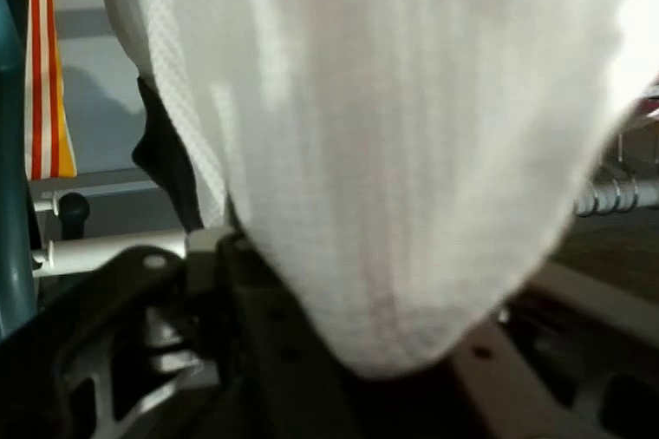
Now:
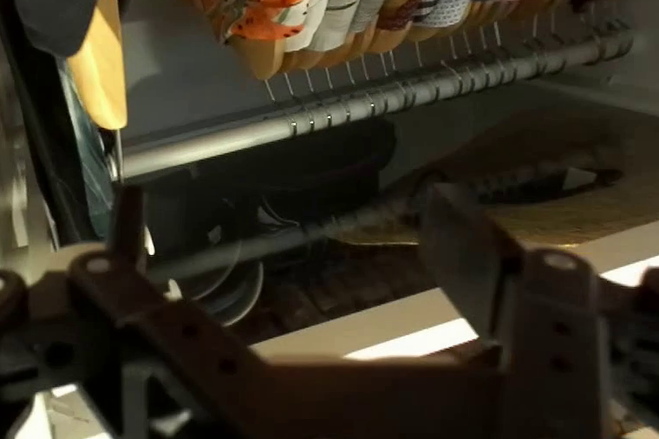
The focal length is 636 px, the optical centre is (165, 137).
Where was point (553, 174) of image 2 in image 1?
hidden
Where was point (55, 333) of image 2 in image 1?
on the gripper
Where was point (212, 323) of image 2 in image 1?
on the gripper
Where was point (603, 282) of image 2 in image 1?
on the gripper
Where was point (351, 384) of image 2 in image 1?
on the gripper
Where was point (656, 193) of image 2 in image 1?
out of view
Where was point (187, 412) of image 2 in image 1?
on the gripper
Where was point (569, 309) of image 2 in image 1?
on the gripper
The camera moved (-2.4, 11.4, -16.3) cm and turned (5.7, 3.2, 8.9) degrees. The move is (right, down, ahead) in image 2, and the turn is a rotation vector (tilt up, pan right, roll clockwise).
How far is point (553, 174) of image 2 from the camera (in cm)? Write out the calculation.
Same point in image 1: hidden, so can't triangulate
Depth by eye ~ 70.5 cm
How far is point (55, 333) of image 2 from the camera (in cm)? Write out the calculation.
Same point in image 1: it moves with the camera, so can't triangulate
Depth by eye ~ 11.5 cm
